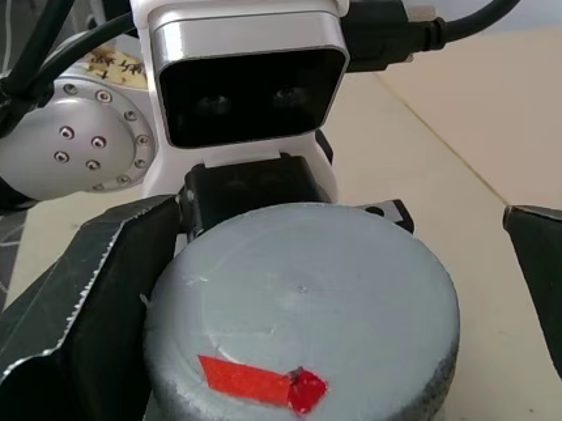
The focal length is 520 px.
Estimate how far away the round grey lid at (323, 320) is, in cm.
7.7
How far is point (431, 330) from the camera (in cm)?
7.6
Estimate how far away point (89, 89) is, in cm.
19.7
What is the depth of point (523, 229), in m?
0.094
